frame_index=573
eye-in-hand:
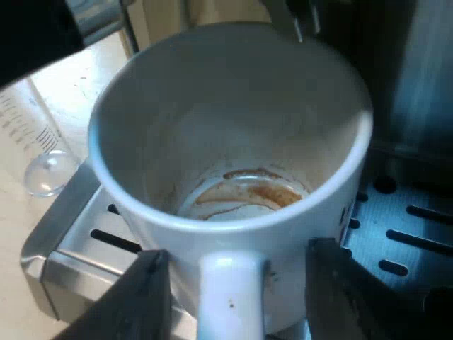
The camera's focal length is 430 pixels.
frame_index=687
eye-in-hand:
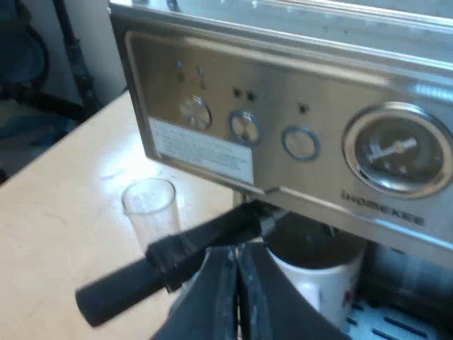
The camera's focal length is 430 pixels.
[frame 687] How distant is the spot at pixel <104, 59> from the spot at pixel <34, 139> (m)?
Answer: 0.532
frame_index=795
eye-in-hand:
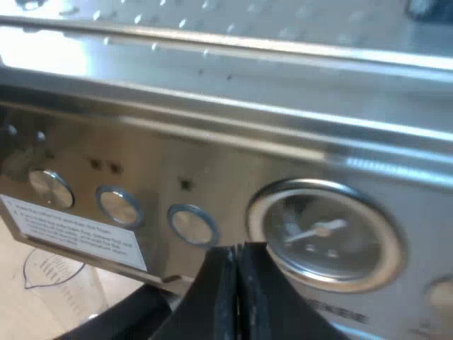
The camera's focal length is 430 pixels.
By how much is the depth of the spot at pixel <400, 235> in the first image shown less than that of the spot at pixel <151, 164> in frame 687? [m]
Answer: 0.433
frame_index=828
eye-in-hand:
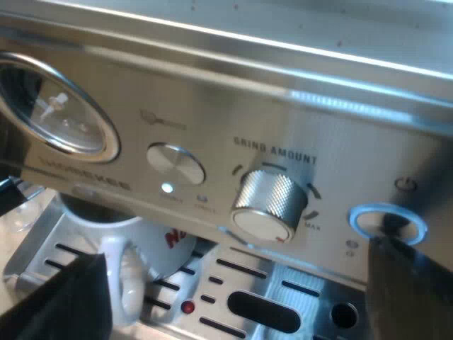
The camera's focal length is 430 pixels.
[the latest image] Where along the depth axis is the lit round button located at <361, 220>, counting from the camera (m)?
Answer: 0.115
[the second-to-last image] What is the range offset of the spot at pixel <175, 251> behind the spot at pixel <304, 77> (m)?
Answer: 0.047
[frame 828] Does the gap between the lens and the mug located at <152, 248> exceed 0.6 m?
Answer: no
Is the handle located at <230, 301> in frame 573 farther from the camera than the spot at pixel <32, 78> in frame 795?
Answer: no
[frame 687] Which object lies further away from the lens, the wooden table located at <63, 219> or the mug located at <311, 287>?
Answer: wooden table
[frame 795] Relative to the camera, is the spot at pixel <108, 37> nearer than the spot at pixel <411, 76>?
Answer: no
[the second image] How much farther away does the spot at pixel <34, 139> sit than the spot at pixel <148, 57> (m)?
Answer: 1.452
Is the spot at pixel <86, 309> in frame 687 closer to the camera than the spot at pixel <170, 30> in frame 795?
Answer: no
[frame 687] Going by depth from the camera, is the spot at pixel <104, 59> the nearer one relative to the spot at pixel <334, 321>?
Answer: no
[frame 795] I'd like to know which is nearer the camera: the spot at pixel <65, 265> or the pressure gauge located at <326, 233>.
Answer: pressure gauge located at <326, 233>
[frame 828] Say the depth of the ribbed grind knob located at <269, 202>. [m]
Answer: 0.112
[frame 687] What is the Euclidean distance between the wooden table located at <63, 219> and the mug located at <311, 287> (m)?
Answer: 0.375
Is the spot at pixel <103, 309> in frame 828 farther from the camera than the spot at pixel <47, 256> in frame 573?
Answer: no
